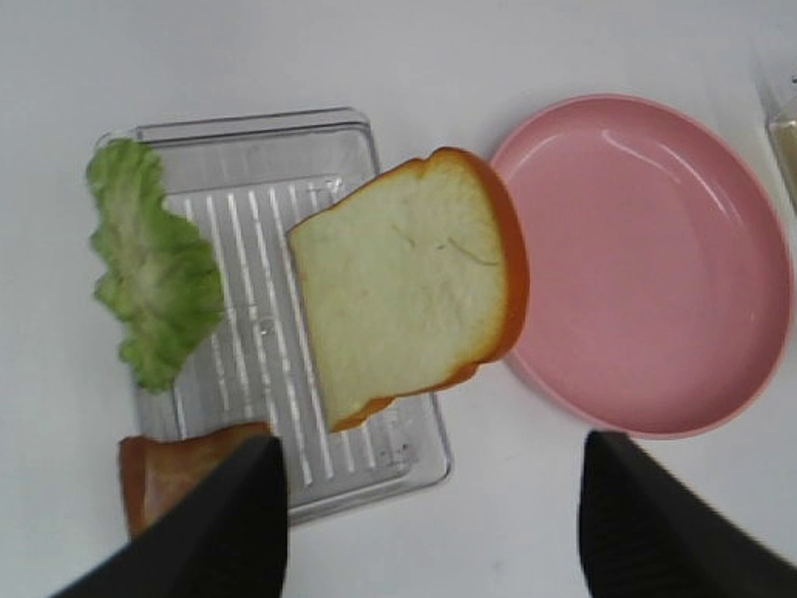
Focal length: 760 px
Along the tool axis, the bread slice at (411, 268) sits beyond the tool tip by 9 inches.
